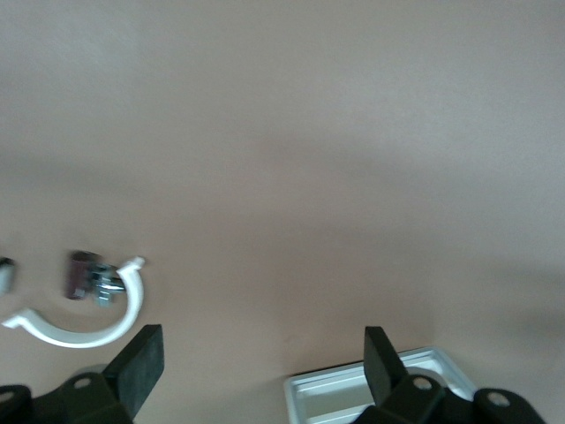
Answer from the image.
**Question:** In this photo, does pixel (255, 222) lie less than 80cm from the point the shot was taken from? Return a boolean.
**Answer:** True

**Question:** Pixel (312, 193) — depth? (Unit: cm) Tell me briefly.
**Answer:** The estimated depth of pixel (312, 193) from the camera is 49.3cm.

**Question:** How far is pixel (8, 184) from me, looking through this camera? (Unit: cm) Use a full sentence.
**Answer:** The distance from the camera to pixel (8, 184) comes out to 42.3cm.

